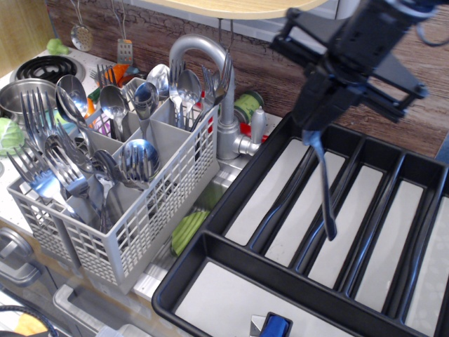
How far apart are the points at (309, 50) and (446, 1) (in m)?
0.087
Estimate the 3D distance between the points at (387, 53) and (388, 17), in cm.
2.2
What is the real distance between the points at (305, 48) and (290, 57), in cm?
1.1
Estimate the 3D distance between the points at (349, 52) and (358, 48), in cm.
0.6
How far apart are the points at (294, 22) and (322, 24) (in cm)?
1.9
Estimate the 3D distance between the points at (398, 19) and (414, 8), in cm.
1.1
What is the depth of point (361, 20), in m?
0.240
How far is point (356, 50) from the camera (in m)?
0.254
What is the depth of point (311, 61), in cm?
27.9
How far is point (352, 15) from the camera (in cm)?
27.2
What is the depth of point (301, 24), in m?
0.262
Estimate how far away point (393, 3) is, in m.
0.219
